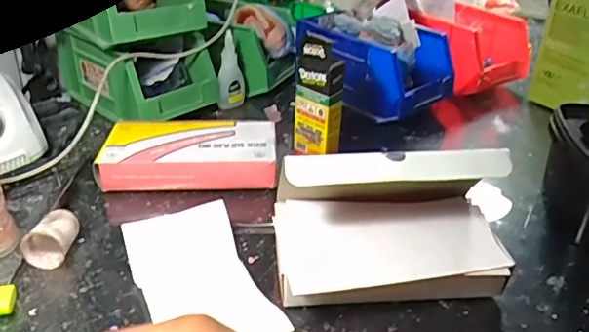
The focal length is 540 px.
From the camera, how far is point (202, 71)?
0.602m

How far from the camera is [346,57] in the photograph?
611 millimetres

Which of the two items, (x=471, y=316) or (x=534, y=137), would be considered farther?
(x=534, y=137)

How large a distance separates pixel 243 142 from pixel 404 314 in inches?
8.59

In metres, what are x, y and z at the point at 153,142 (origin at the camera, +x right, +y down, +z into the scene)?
(-0.126, -0.021, 0.486)

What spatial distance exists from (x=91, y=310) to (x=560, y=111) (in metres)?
0.402

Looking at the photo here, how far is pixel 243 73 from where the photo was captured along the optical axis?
2.123ft

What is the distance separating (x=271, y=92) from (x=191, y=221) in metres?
0.287

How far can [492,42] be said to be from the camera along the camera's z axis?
2.367 feet

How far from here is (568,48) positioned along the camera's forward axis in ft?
2.053

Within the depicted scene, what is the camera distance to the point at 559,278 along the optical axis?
0.395 metres

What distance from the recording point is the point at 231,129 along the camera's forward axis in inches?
20.24

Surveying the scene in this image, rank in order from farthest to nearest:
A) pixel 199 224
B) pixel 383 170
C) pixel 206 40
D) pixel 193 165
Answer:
pixel 206 40, pixel 193 165, pixel 199 224, pixel 383 170

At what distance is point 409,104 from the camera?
0.575m

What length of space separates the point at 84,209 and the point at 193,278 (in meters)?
0.132

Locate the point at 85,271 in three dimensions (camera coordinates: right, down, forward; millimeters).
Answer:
(-149, 75, 387)

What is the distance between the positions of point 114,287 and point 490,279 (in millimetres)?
251

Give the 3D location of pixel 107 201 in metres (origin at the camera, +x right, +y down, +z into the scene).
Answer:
(-0.160, 0.030, 0.465)

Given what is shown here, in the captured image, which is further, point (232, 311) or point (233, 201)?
point (233, 201)

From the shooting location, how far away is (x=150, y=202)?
1.522 feet

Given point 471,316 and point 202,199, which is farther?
point 202,199

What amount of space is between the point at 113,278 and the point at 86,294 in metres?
0.021

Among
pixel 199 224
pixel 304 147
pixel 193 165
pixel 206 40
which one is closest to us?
pixel 199 224
